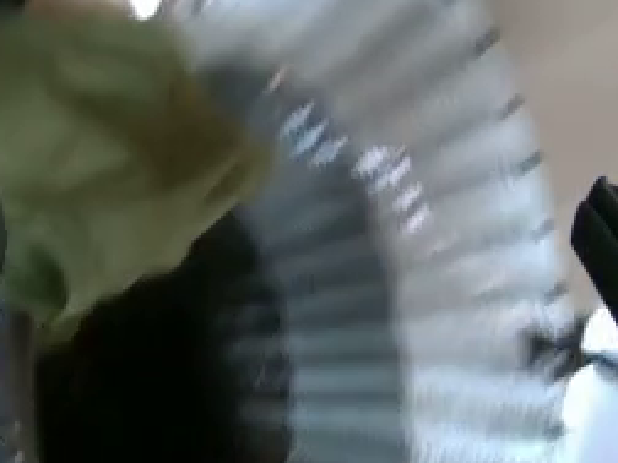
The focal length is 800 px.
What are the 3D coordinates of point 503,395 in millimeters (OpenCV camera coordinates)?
(112, 96, 473)

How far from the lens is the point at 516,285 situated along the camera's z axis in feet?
1.527

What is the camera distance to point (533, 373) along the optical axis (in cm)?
45.7

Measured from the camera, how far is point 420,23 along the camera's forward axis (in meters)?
0.473

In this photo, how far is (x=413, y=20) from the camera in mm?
474

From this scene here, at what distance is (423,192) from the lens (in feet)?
1.663

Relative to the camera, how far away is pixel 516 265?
1.524ft

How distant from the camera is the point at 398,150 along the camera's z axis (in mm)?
519

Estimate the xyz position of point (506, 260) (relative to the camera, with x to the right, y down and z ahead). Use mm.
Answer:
(112, 17, 470)

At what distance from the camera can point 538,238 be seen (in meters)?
0.454

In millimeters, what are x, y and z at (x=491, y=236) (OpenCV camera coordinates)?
(105, 3, 475)

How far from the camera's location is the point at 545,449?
17.87 inches
